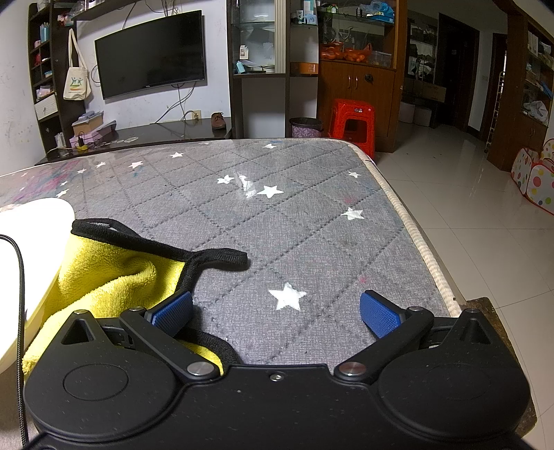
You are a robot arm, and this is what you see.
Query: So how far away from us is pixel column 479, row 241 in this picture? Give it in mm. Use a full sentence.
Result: Relative to the camera, pixel column 479, row 241 sits at a depth of 1220 mm.
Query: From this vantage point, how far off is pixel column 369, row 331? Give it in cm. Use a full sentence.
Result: From the viewpoint of this photo, pixel column 369, row 331 is 13 cm away.
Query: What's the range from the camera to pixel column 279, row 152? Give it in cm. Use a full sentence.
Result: Pixel column 279, row 152 has a depth from the camera of 33 cm.
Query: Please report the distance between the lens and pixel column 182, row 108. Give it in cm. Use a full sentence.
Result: Seen from the camera, pixel column 182, row 108 lies at a depth of 194 cm.
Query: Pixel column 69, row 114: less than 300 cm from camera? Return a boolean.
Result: true
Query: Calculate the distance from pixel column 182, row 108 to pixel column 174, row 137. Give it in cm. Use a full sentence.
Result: As the crow flies, pixel column 182, row 108 to pixel column 174, row 137 is 51 cm.
